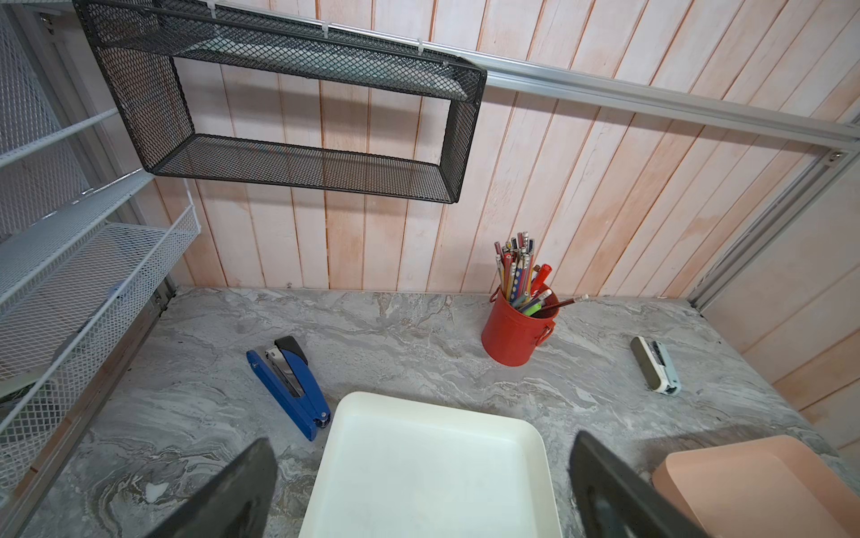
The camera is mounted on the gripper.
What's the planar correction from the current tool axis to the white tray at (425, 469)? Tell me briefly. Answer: Roughly 0.4 centimeters to the right and 28.0 centimeters down.
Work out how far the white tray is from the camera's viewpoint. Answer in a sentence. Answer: It's about 37.2 centimeters away.
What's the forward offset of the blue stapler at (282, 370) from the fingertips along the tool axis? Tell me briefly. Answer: 25.4 centimeters more.
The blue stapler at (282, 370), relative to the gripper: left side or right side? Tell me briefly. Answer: Easy: left.
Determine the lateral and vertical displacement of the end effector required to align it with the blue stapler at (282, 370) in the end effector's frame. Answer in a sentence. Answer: The sideways and vertical offset from the gripper's axis to the blue stapler at (282, 370) is 19.4 centimeters to the left and 21.0 centimeters down.
